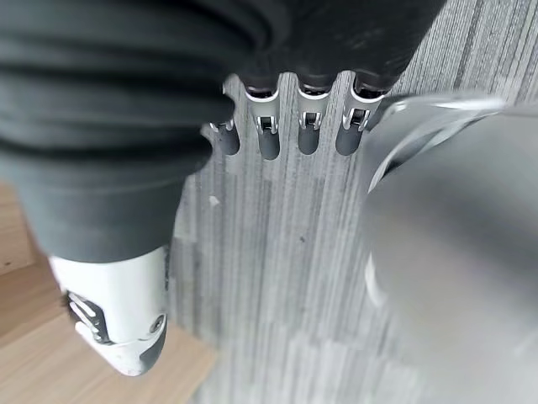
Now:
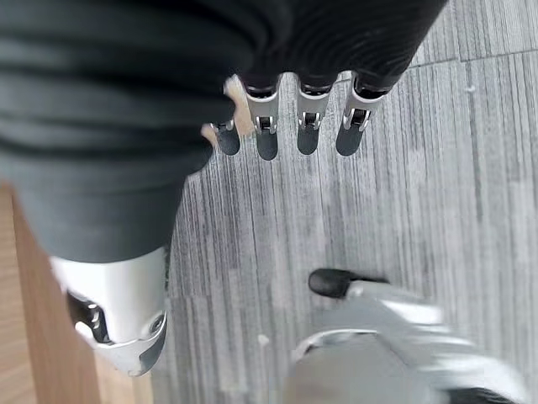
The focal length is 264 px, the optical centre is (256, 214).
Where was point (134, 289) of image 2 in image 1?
on the gripper
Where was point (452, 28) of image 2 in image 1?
out of view
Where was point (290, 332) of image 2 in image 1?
[241, 199]
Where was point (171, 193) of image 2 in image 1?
on the gripper
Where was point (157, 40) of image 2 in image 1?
on the gripper
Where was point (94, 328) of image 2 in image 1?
on the gripper
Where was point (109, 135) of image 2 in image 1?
on the gripper
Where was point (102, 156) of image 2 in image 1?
on the gripper
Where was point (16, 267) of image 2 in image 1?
out of view
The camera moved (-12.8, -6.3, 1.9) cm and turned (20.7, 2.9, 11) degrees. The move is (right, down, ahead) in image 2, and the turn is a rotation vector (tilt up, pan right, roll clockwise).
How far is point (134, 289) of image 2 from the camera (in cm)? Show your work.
Match in image 1: it moves with the camera, so can't triangulate
Estimated depth ~ 6.6 cm
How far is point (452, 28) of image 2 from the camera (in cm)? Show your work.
Match in image 1: out of view, so can't triangulate
Estimated depth ~ 50.2 cm
